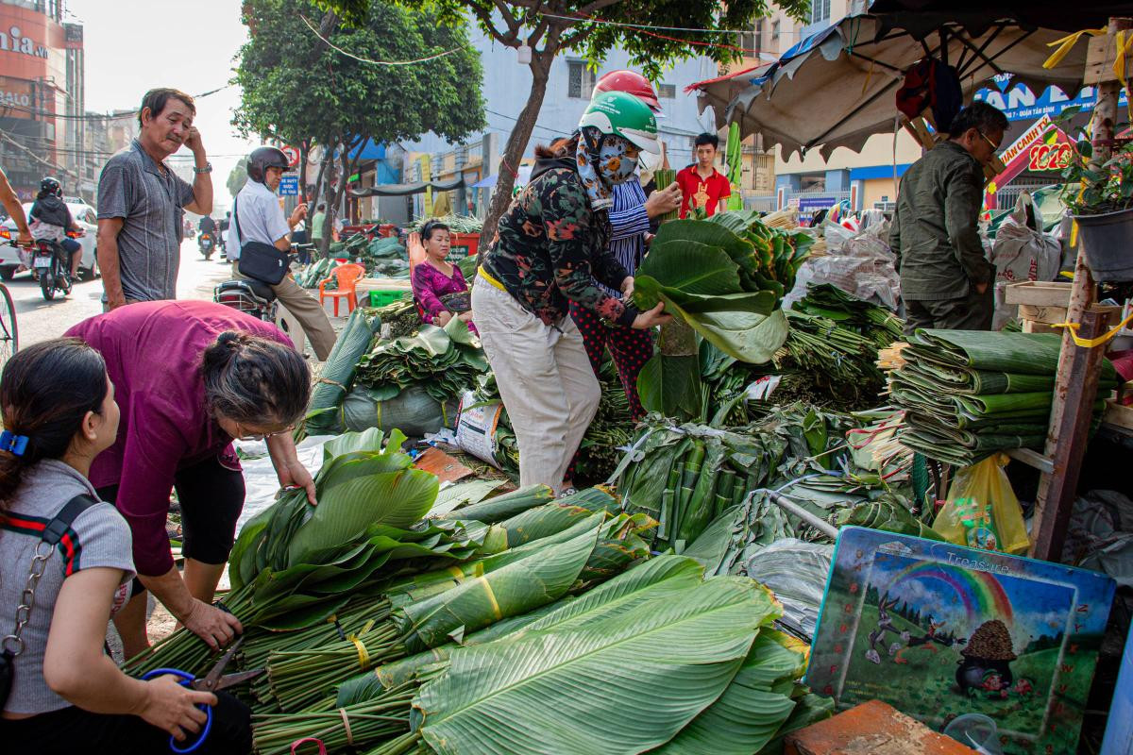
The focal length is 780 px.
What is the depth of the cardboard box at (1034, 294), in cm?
286.3
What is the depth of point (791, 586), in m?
2.397
